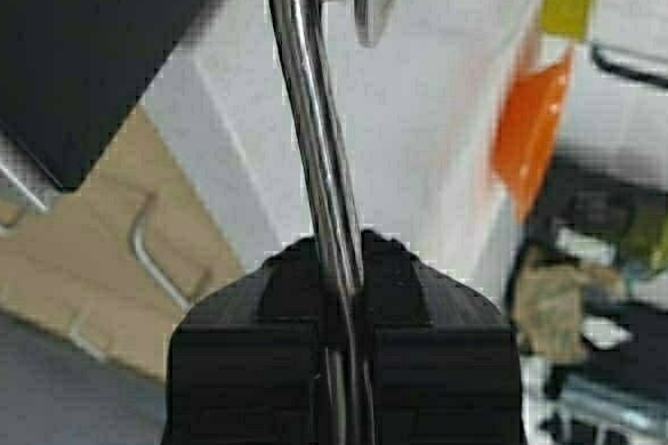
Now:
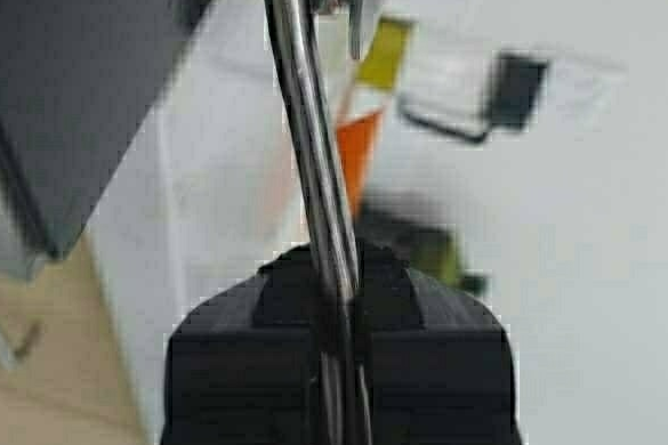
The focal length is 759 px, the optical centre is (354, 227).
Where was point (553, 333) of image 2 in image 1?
out of view
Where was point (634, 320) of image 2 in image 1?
out of view
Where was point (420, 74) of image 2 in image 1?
[612, 17]
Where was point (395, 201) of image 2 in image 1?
[608, 159]
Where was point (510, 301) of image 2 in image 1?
out of view
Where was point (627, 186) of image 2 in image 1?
out of view
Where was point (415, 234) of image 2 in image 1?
[628, 194]
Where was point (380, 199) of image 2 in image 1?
[592, 156]
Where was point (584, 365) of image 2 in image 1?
out of view
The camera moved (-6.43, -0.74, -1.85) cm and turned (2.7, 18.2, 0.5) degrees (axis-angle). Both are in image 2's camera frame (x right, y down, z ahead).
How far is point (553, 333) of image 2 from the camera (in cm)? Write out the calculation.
In image 1: out of view, so can't triangulate
Depth by eye ≈ 151.1 cm
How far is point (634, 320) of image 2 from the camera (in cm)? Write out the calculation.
In image 1: out of view, so can't triangulate
Depth by eye ≈ 140.7 cm
